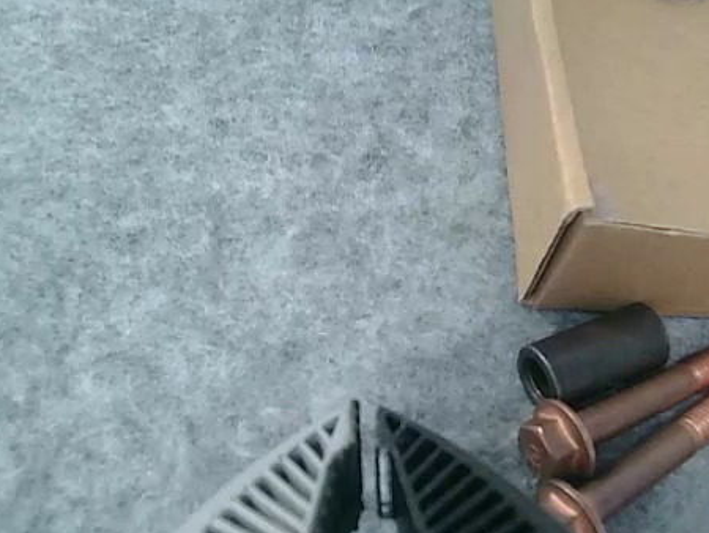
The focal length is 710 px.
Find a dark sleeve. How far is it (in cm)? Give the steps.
Pixel: (593, 354)
Edges: (525, 388), (666, 328)
Size in pixels = √((666 − 525)² + (388 − 328)²) = 153 px
Real size ≈ 3.8 cm
Distance from the camera = focal length × real size / size in pixels = 710 × 3.8 / 153 = 17.6 cm
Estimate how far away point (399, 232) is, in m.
0.194
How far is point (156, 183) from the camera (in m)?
0.190
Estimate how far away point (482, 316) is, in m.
0.188
